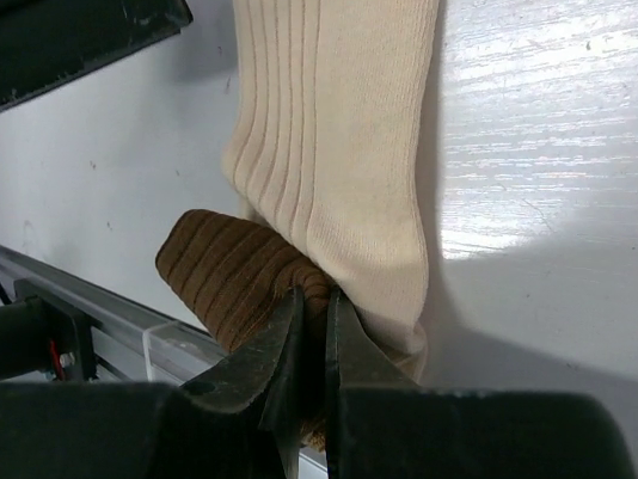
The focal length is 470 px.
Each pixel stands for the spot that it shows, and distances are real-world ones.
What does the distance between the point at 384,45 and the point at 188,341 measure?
0.604 feet

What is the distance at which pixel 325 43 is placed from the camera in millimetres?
141

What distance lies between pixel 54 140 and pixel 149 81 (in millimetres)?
169

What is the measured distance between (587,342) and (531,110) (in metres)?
0.054

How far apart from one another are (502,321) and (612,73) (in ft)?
0.201

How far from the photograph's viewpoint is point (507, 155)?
110 mm

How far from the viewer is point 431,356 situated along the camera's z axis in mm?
135

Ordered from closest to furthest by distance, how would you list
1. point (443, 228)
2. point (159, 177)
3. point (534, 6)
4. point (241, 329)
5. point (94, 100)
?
point (534, 6), point (443, 228), point (241, 329), point (159, 177), point (94, 100)

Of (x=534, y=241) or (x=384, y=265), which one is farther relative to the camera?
(x=384, y=265)

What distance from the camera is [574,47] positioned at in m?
0.096

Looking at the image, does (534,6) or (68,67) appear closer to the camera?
(534,6)

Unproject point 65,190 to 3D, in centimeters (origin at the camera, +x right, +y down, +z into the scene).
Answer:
(-19.0, -3.7, 35.6)

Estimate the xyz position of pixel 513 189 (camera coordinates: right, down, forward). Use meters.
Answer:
(0.046, -0.012, 0.110)

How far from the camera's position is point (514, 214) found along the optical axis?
11.1 centimetres

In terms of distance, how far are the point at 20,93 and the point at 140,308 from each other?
6.57 inches

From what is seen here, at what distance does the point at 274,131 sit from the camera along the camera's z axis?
0.161 meters

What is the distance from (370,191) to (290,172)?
3.3cm

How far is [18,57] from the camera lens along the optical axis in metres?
0.147

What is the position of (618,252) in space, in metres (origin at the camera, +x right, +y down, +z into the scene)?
(0.063, 0.003, 0.096)

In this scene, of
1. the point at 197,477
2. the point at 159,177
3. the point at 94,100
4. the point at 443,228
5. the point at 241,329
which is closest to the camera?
the point at 197,477

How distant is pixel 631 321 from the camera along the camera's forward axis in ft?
0.314

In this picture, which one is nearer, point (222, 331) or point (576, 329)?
point (576, 329)

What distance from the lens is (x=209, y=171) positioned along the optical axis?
0.206 m
